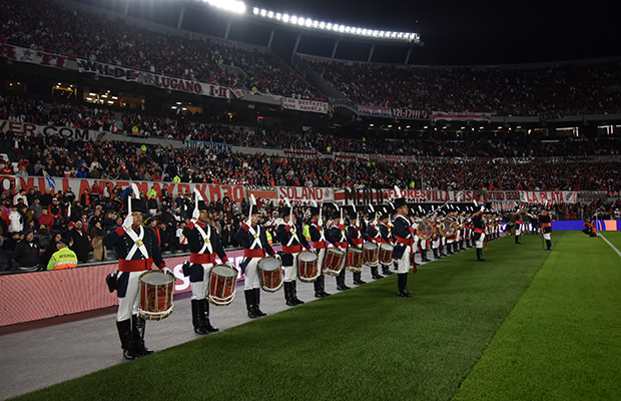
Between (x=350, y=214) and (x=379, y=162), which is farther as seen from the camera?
(x=379, y=162)

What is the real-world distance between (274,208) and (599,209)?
3304 cm

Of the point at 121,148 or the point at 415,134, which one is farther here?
the point at 415,134

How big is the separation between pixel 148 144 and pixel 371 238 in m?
20.1

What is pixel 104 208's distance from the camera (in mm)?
15719

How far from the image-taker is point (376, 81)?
4903 centimetres

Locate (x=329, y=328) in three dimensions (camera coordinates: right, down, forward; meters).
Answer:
(0.31, 2.14, 6.25)

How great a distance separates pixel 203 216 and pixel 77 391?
3353 millimetres

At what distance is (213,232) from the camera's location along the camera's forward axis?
6.99 m

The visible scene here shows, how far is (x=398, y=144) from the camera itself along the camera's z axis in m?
46.3

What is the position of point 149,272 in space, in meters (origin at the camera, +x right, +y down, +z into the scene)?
(-2.44, 1.09, 5.64)

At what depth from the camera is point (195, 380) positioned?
171 inches

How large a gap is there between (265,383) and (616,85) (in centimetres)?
6189

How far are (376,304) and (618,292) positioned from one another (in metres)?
5.23

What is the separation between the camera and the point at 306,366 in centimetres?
466

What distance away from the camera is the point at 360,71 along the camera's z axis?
1959 inches

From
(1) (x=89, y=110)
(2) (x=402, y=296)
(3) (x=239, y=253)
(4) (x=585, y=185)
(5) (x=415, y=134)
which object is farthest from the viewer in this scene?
(5) (x=415, y=134)

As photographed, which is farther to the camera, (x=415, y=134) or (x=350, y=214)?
(x=415, y=134)

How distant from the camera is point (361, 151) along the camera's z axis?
4112 centimetres

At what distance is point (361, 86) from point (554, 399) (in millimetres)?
46440

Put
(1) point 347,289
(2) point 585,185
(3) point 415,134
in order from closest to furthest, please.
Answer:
(1) point 347,289, (2) point 585,185, (3) point 415,134

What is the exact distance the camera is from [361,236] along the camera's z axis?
1220cm

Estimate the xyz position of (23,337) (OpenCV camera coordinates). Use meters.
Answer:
(-5.21, 2.48, 6.75)
